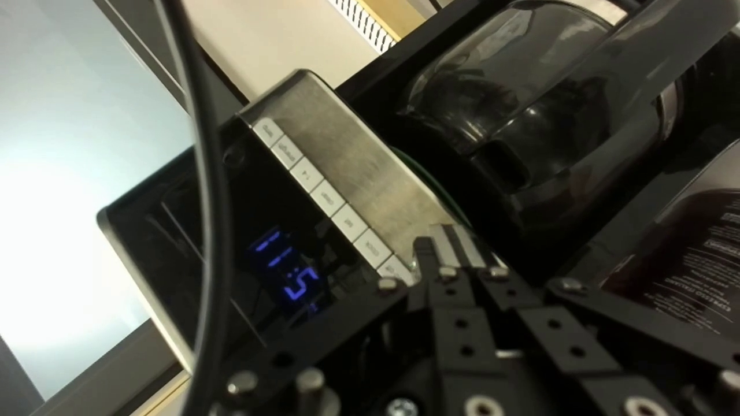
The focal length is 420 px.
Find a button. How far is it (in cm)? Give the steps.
Location: (350, 224)
Edge pixels: (338, 211), (359, 234)
Apparent size = √((359 − 338)² + (234 − 211)²) = 31 px
Actual size ≈ 1.5 cm
Distance = focal length × actual size ÷ apparent size = 420 × 1.5 ÷ 31 = 20.3 cm
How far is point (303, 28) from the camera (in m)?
0.597
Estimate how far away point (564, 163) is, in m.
0.167
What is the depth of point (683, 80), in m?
0.238
